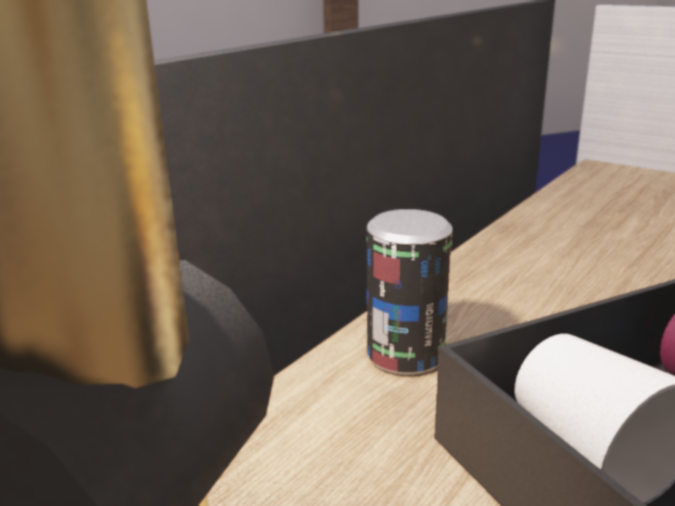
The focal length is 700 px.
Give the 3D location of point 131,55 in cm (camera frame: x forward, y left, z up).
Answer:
(21.4, 6.3, 6.0)

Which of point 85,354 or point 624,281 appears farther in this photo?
point 624,281

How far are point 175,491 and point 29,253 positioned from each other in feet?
0.317

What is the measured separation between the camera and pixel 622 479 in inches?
17.41

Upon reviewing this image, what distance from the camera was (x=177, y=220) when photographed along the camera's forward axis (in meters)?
0.559

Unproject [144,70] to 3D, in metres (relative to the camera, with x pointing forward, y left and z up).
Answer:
(0.224, 0.062, 0.058)

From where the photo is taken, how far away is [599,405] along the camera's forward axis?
1.328ft

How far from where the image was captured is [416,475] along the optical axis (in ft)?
1.513

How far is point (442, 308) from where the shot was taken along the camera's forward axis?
555mm

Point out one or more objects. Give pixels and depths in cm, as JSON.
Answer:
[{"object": "cup", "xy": [603, 403], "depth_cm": 40.3}, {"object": "can", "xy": [407, 290], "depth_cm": 53.5}]

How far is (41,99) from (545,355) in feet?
1.170

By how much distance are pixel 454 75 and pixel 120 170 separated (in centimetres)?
73.3

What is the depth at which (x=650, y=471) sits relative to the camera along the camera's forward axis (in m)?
0.443

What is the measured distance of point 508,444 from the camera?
414mm

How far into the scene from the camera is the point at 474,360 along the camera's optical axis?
479 millimetres

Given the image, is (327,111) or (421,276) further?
(327,111)

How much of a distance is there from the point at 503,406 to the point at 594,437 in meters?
0.052

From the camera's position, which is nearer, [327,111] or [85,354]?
[85,354]
